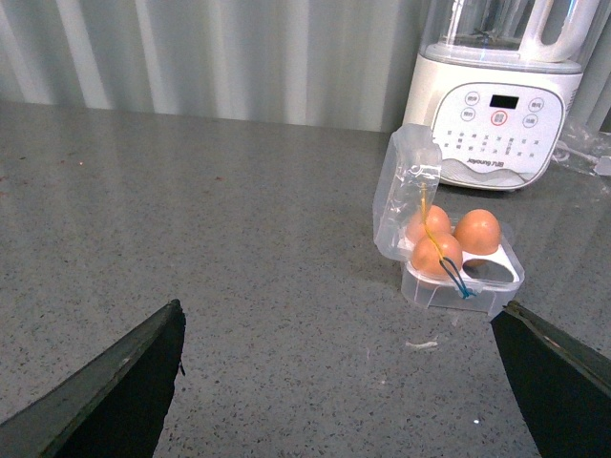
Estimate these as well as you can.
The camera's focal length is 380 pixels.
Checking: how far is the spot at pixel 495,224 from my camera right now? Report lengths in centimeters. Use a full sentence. From the viewpoint of this photo, the spot at pixel 495,224 is 35.7 cm away.
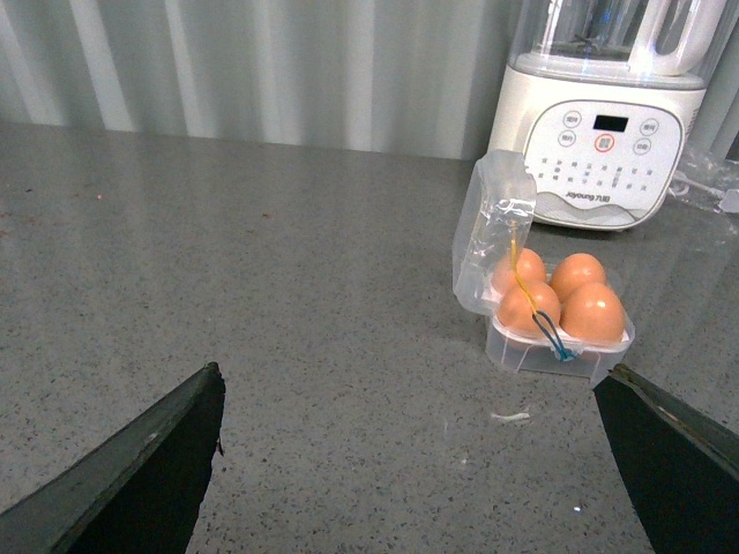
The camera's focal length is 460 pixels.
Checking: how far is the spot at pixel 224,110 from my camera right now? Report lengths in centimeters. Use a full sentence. From the viewpoint of this photo, the spot at pixel 224,110 is 77.0 cm away.
